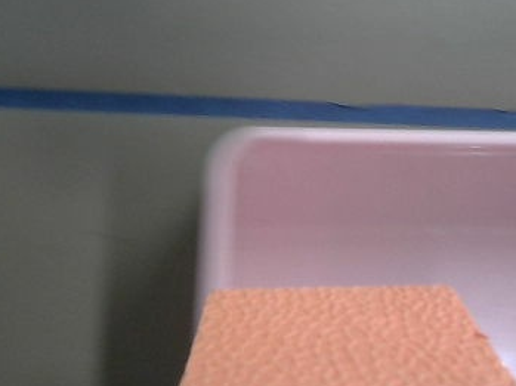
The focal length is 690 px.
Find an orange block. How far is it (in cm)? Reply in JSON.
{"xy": [382, 376], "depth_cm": 11.5}
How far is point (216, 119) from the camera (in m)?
0.331
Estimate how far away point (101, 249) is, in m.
0.324
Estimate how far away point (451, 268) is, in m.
0.341
